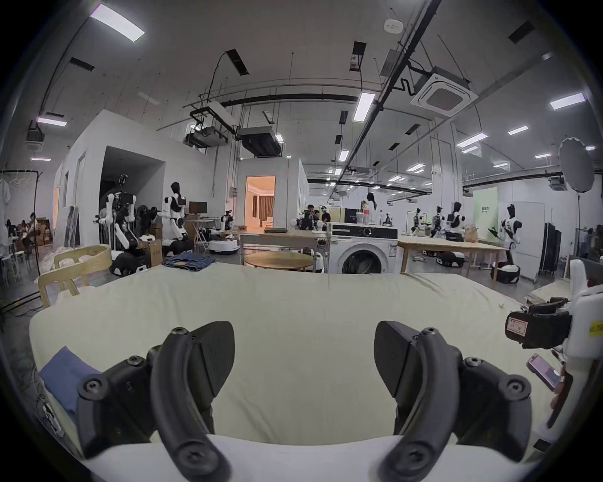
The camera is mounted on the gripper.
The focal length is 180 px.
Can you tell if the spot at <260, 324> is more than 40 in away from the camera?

No.

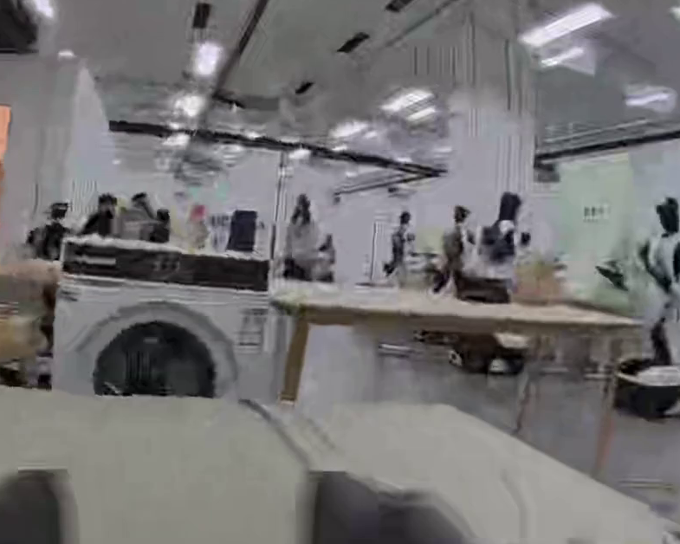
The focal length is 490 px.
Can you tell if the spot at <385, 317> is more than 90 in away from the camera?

No.

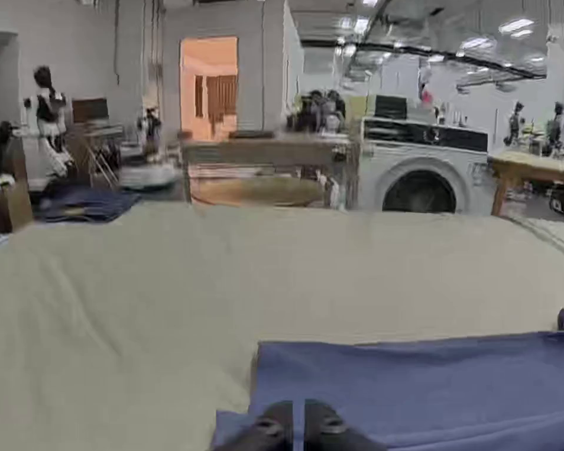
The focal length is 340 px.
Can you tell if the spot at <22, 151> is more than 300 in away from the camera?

No.

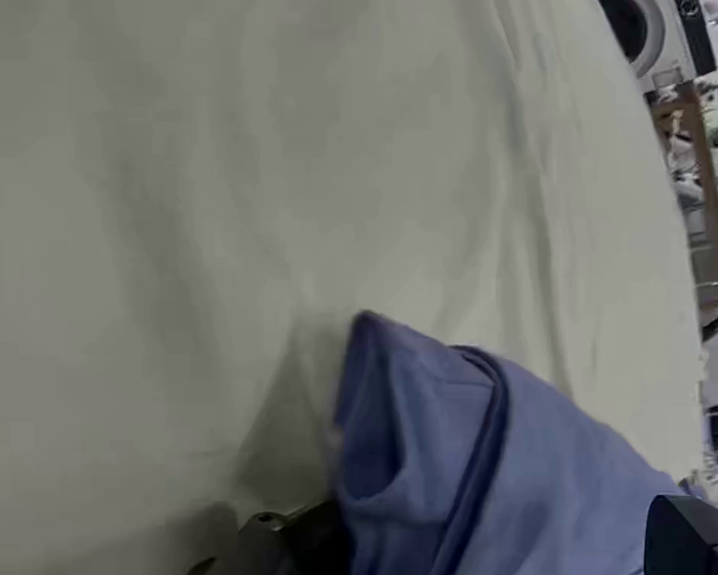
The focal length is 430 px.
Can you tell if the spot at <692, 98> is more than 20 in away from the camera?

Yes.

